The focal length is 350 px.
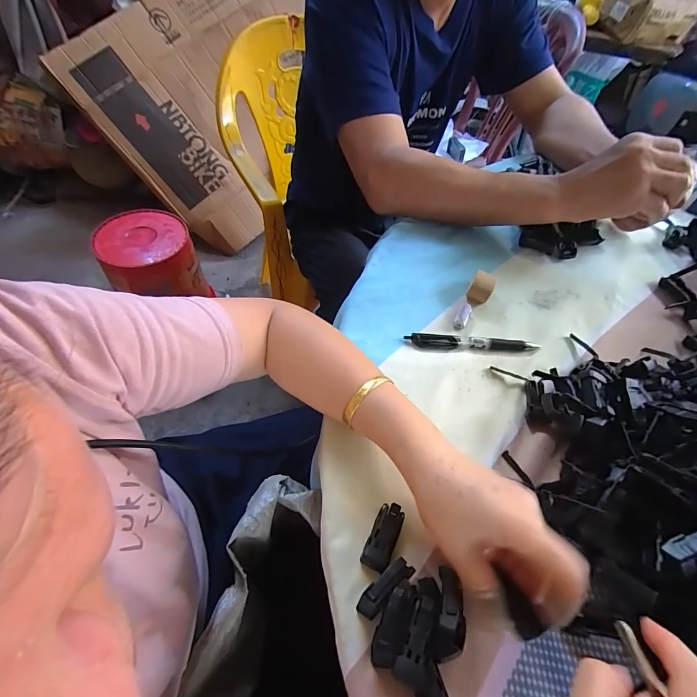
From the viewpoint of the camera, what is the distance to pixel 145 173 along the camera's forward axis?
1.545 meters

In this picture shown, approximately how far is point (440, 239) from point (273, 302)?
26.5cm

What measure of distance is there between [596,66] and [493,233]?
2.158 m

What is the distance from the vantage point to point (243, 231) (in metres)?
1.640

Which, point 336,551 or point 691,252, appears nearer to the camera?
point 336,551

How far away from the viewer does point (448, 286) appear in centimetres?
43.6

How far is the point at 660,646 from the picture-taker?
19.5cm

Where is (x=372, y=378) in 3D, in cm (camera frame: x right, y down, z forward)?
(2.0, 2.6, 30.0)

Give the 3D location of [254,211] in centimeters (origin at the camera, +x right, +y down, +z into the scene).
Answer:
(-43.2, -62.8, 162.2)

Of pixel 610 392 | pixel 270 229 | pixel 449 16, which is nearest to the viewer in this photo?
pixel 610 392

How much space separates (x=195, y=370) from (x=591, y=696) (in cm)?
31.4

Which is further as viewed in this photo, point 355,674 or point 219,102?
point 219,102

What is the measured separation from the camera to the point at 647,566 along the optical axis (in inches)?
10.15

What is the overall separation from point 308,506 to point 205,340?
0.987 ft

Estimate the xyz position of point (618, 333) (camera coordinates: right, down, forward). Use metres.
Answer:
(0.318, -0.017, 0.417)

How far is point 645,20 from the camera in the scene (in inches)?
49.64

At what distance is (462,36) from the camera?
0.608 m

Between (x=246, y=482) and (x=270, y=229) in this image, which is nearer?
(x=246, y=482)

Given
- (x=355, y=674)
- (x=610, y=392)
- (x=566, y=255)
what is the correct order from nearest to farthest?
(x=355, y=674) < (x=610, y=392) < (x=566, y=255)

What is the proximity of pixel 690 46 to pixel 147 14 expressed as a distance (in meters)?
2.557

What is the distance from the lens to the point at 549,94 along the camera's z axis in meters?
0.654

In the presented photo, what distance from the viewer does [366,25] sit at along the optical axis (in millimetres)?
508

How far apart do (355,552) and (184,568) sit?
6.22 inches
